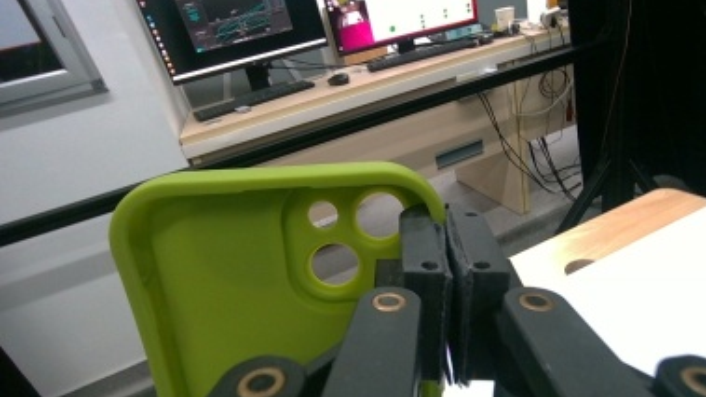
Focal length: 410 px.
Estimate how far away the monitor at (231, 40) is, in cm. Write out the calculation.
Physical span: about 62.2 cm
Endpoints: (153, 40), (326, 40)
Span in the image = 326 - 153 = 173 px
Depth = focal length * physical span / span in the image = 410 * 62.2 / 173 = 147.4 cm
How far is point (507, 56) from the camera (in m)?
1.536
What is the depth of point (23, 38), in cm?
97.3
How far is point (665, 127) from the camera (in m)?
1.437
